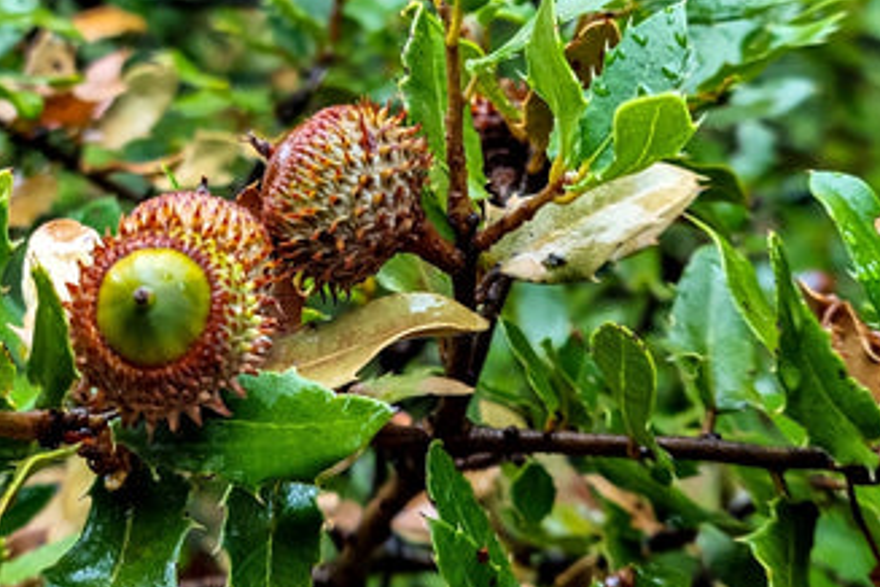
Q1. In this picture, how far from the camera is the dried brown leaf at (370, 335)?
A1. around 8.8 inches

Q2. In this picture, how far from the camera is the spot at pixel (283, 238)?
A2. around 9.3 inches

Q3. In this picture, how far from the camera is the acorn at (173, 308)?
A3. around 8.5 inches

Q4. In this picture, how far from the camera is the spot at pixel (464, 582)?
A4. around 9.2 inches

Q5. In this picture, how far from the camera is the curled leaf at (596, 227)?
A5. around 9.0 inches

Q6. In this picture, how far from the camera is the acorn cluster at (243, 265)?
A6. around 9.0 inches

